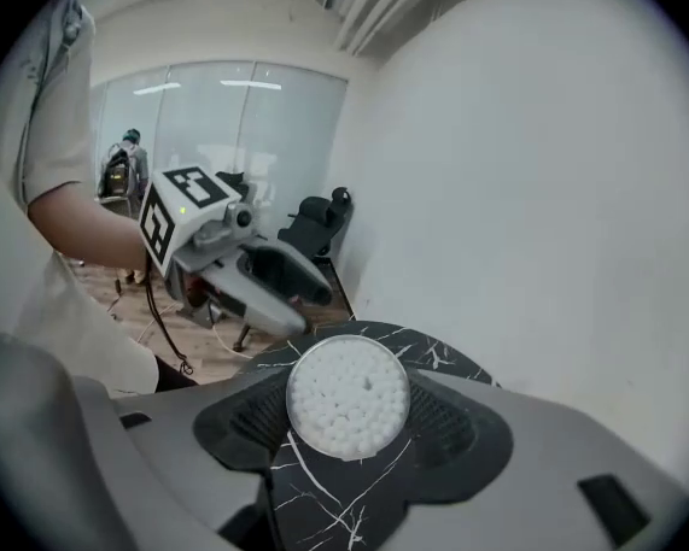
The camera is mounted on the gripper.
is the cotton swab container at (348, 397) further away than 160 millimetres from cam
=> no
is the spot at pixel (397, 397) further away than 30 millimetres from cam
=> yes
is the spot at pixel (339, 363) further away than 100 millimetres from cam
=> no
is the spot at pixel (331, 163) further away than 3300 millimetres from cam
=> no
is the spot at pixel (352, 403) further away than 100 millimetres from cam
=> no
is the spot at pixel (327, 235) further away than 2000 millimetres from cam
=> no
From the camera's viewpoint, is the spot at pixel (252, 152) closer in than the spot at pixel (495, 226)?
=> no
